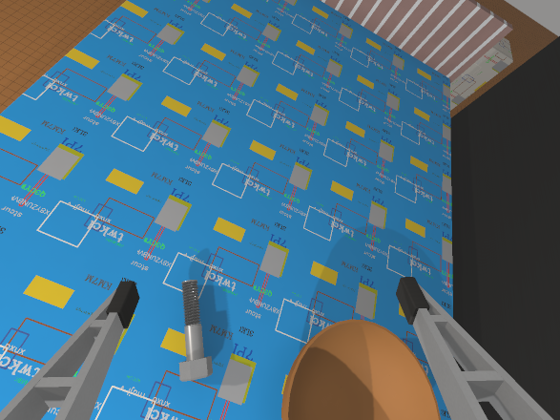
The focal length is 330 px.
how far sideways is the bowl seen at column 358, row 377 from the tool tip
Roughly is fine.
12 centimetres right
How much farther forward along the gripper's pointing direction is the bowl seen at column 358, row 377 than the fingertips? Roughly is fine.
14 centimetres
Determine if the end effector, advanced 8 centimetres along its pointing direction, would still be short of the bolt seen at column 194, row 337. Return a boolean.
true
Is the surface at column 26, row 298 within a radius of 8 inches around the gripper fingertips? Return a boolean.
false
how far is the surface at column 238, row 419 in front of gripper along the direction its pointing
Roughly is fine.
8 centimetres
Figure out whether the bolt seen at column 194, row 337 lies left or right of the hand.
left
